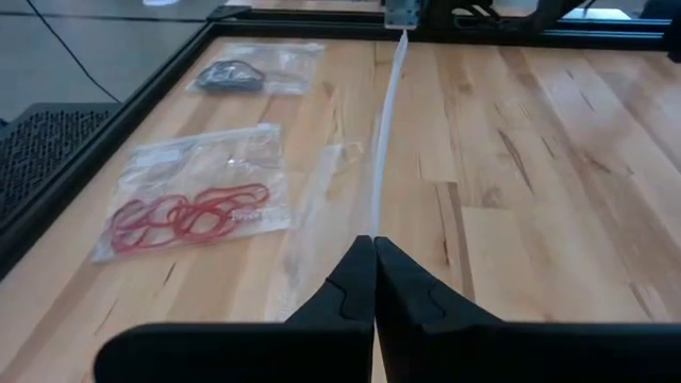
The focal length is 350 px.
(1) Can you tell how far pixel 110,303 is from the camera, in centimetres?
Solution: 25.0
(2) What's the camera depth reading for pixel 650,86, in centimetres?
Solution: 45.5
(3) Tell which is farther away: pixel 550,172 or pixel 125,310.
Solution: pixel 550,172
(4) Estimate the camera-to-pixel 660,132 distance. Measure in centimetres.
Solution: 38.6
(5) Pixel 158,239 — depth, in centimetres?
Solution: 29.0
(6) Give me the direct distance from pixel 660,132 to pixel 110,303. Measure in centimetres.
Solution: 56.7
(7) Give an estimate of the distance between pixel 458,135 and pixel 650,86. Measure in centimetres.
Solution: 29.9
